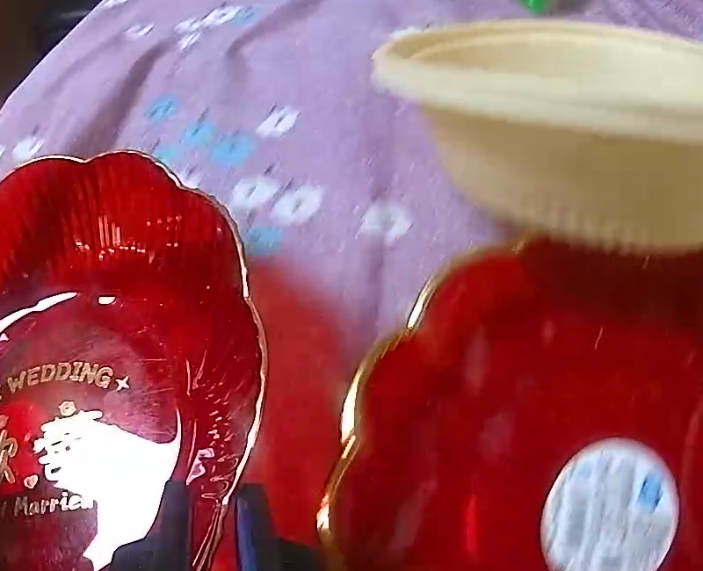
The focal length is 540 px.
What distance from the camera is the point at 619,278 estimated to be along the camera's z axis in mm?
166

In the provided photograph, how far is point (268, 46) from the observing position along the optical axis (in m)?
0.29

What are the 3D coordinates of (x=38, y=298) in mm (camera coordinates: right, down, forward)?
(-130, 3, 199)

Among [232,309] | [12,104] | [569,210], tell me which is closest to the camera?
[569,210]

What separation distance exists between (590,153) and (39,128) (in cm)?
32.6

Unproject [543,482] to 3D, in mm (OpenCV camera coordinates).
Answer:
(60, 55, 147)

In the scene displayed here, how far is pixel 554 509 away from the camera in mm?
142

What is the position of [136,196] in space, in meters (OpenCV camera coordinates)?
(-0.078, -0.035, 0.188)

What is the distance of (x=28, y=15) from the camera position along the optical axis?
1091 millimetres

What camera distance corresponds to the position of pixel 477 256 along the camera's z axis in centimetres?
16.1

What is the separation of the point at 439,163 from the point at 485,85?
4.30 inches

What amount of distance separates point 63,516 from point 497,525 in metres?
0.15

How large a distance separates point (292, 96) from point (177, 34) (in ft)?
0.44

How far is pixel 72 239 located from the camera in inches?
7.68

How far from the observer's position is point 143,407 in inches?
6.74

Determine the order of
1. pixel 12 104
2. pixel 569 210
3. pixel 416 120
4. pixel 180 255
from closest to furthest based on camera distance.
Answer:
pixel 569 210 → pixel 180 255 → pixel 416 120 → pixel 12 104

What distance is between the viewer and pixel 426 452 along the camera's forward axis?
15.1 centimetres

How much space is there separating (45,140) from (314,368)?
0.24 metres

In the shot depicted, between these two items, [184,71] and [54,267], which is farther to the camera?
[184,71]

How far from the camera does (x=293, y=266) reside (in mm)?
208

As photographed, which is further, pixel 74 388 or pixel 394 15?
pixel 394 15

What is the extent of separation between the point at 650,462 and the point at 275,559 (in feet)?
0.40
